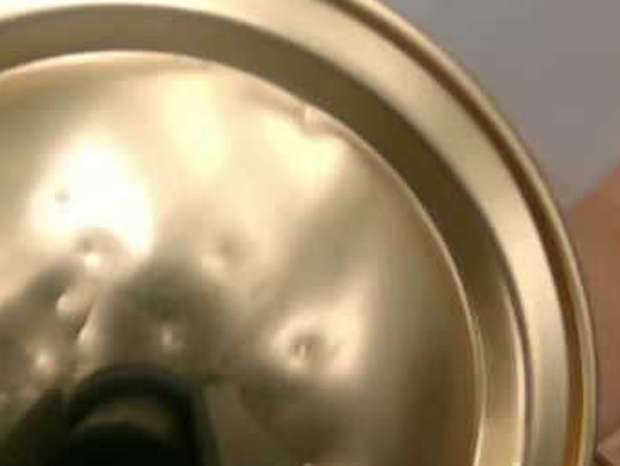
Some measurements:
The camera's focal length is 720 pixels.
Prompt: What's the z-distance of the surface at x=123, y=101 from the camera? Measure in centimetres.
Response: roughly 13.5 cm

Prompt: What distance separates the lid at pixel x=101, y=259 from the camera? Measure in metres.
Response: roughly 0.134 m

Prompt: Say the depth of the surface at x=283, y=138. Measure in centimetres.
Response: roughly 14.0 cm

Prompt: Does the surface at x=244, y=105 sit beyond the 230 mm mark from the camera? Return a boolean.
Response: false

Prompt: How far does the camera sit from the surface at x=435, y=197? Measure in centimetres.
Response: roughly 14.1 cm

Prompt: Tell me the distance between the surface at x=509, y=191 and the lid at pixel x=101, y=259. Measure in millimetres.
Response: roughly 77 mm

